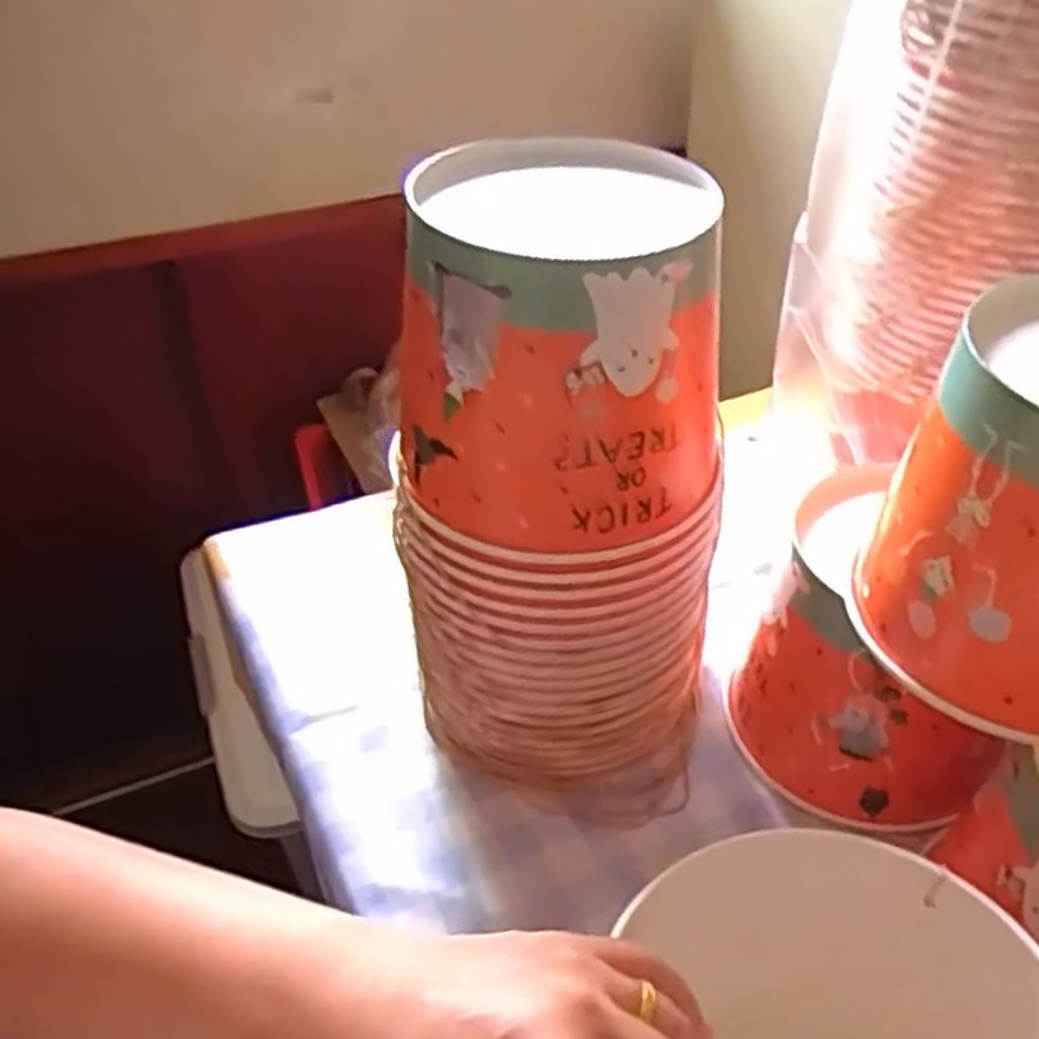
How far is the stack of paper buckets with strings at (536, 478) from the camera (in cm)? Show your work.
Endpoints: (562, 137), (562, 806)
True size ≈ 32.9 cm
Size in the image = 806 - 137 = 669 px
Focal length ≈ 1020 px
Distance from the camera = focal length * true size / size in the image = 1020 * 32.9 / 669 = 50.2 cm
